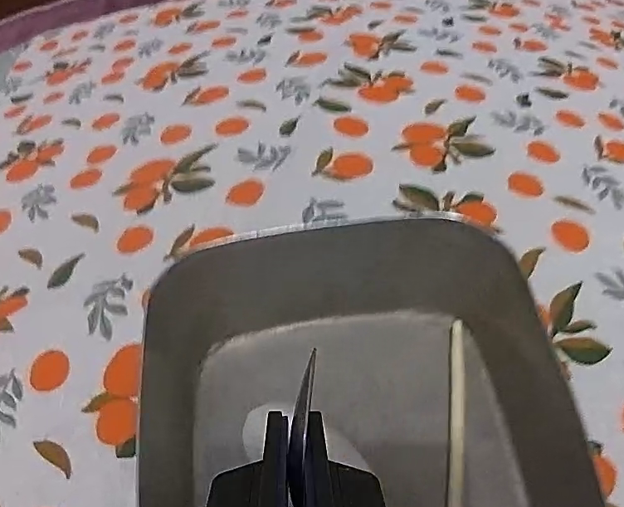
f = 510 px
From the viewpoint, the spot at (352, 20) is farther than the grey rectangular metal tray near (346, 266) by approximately 237 millimetres.
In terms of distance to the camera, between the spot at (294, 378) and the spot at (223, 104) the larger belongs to the spot at (223, 104).
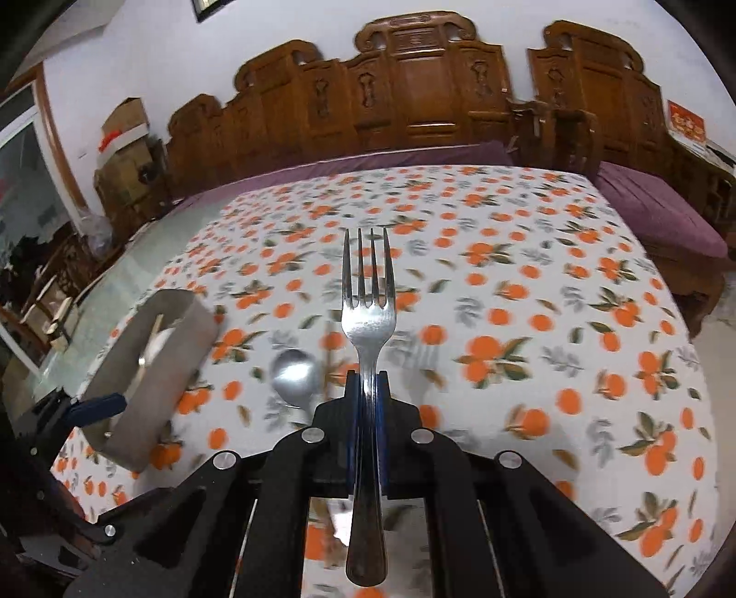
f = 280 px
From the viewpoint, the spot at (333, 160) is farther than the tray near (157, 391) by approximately 892 millimetres.
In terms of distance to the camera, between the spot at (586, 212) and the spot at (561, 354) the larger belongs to the spot at (586, 212).
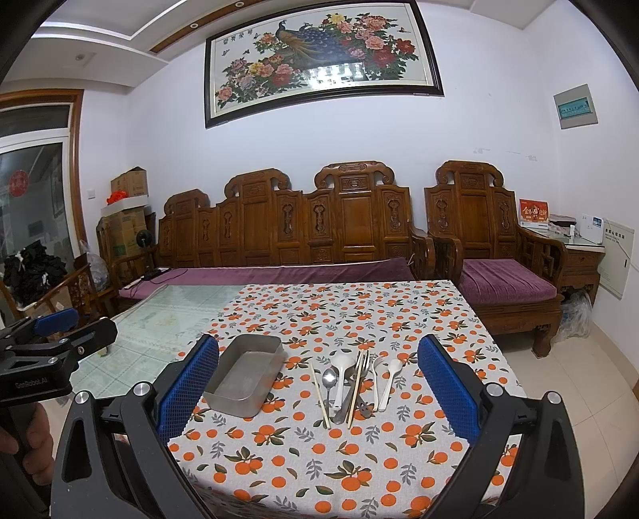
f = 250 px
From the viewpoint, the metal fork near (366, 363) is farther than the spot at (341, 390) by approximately 67 millimetres.
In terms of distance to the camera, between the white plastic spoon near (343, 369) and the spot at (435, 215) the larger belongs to the spot at (435, 215).
